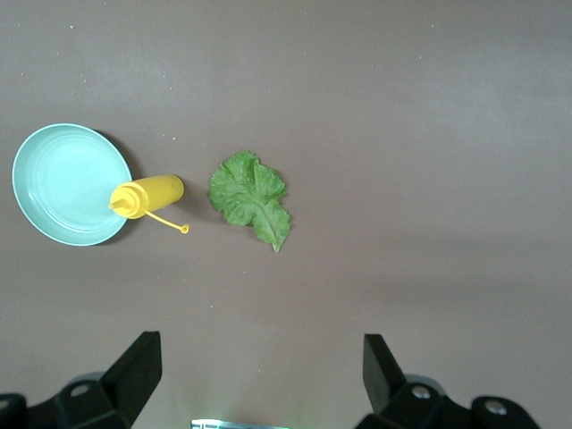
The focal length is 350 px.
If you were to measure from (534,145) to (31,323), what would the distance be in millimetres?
919

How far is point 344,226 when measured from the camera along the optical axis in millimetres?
570

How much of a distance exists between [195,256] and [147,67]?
31.3 cm

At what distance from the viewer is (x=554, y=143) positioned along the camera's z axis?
52.8cm

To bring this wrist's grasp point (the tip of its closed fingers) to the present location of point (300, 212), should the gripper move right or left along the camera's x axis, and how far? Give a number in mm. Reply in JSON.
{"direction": "right", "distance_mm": 31}

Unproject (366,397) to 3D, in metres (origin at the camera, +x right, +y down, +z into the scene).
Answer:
(0.145, 0.334, 0.633)

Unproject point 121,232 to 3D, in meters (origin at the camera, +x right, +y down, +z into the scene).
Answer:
(-0.286, 0.029, 0.592)

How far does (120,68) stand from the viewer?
53.7 centimetres

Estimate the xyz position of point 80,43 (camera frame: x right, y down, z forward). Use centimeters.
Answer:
(-32.2, -26.8, 53.1)

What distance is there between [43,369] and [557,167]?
3.184 ft

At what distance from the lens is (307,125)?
54.1 cm

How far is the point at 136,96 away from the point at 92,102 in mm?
73

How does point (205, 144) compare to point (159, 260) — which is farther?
point (159, 260)

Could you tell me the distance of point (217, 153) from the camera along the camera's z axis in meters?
0.557

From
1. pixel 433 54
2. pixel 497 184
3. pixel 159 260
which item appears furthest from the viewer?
pixel 159 260

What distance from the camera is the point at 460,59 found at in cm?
51.1

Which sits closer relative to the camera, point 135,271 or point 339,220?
point 339,220

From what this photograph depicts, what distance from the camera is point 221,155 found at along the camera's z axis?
557mm

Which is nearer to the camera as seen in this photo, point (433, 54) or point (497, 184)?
point (433, 54)

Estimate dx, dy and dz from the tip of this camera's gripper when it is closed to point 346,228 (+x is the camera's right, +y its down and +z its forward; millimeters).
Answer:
(106, -39, 407)

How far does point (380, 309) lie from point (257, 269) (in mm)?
222

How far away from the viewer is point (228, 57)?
20.71 inches

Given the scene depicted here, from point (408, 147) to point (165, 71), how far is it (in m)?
0.397

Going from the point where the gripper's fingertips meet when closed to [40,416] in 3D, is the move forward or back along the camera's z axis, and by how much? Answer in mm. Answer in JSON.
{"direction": "back", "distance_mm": 63}

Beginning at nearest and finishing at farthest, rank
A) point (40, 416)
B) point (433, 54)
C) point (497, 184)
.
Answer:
point (40, 416) < point (433, 54) < point (497, 184)

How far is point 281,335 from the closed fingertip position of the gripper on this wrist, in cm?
47.8

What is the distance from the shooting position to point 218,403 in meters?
0.654
